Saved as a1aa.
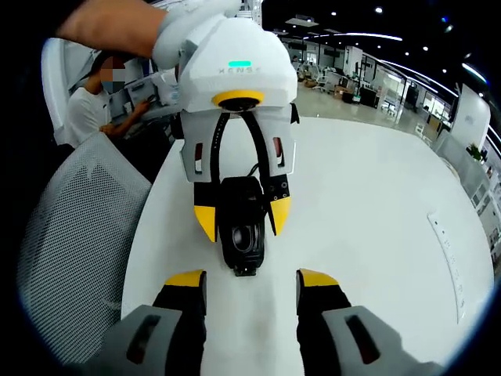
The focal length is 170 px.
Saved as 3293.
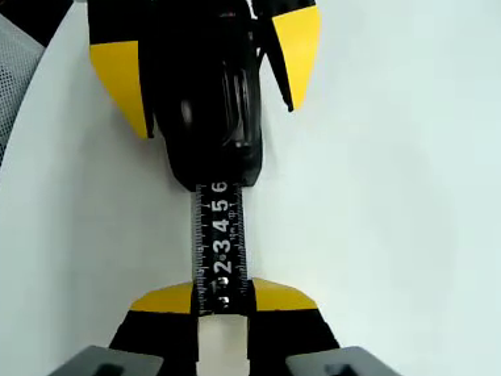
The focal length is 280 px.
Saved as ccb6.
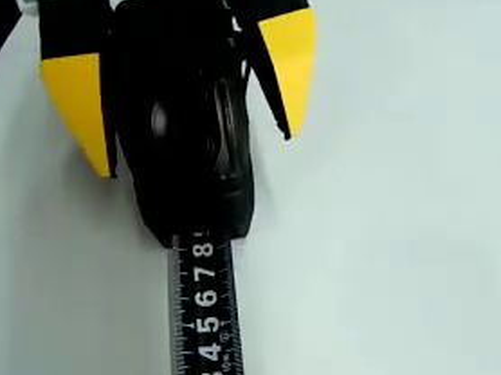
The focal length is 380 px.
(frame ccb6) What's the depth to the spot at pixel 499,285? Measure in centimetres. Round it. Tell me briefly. That's 14 centimetres.
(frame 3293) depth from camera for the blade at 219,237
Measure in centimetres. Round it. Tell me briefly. 13 centimetres from the camera.
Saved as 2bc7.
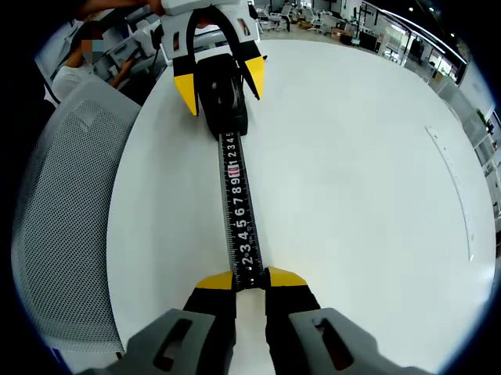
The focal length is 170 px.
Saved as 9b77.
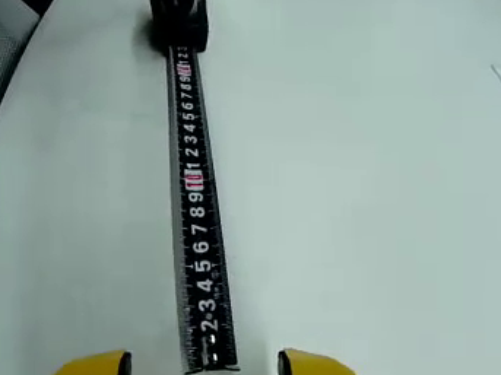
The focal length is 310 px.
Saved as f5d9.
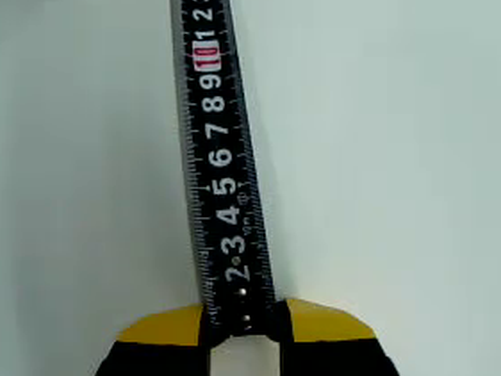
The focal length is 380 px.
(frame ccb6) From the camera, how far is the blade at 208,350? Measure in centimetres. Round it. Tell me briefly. Its depth is about 12 centimetres.
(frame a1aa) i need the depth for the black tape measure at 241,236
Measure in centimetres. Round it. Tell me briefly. 15 centimetres or so.
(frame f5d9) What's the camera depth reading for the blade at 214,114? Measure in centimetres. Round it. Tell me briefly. 13 centimetres or so.
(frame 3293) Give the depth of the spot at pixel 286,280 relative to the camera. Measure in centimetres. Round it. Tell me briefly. It's about 13 centimetres away.
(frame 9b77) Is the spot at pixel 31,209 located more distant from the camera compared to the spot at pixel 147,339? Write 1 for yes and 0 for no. 1
